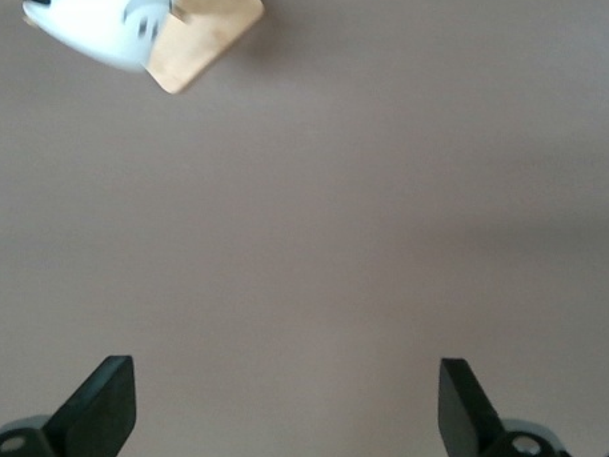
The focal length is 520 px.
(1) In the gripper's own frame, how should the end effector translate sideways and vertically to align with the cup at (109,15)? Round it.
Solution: Left by 13 centimeters, then up by 16 centimeters
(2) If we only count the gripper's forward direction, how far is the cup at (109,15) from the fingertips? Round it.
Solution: 20 centimeters
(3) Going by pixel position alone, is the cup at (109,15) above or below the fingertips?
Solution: Above
